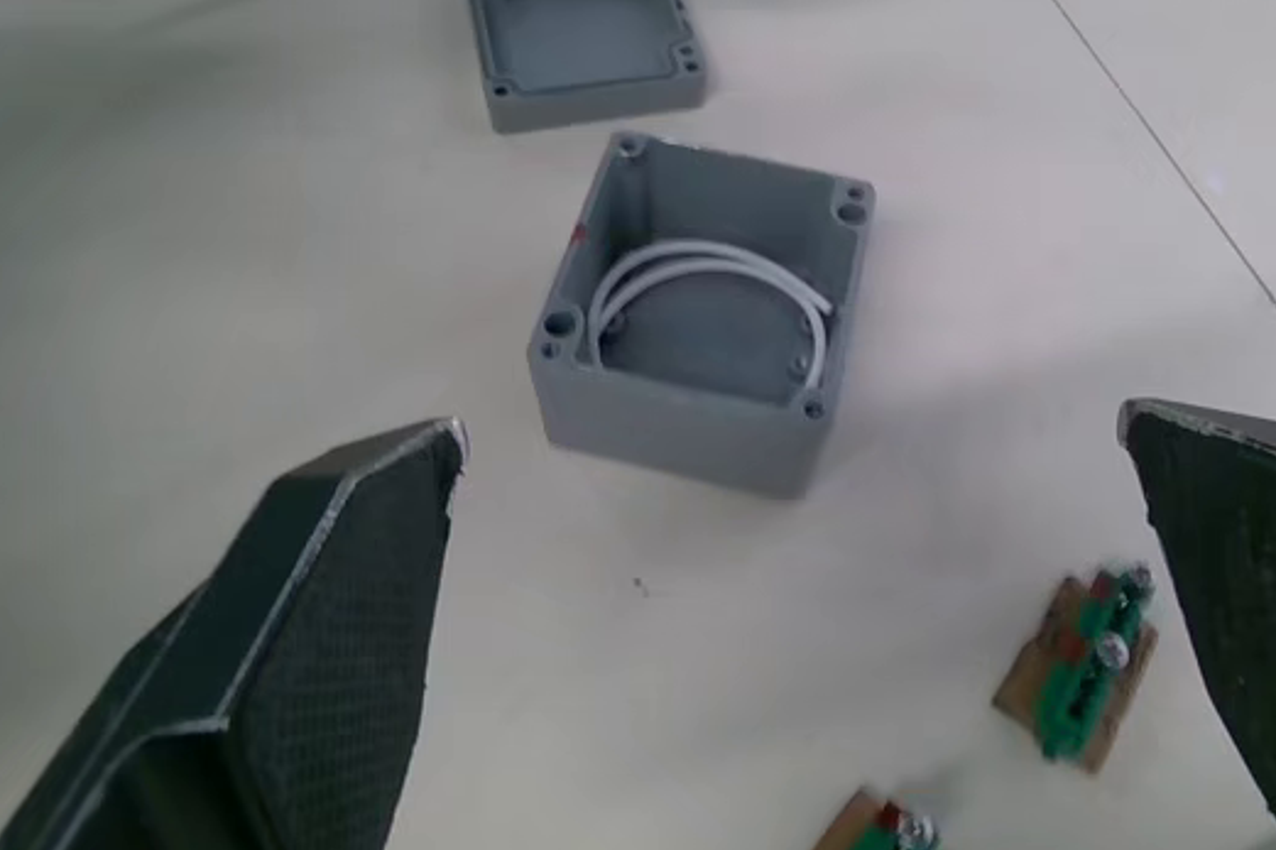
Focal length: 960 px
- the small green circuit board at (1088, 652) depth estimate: 21.6 cm
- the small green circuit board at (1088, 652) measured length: 4.8 cm
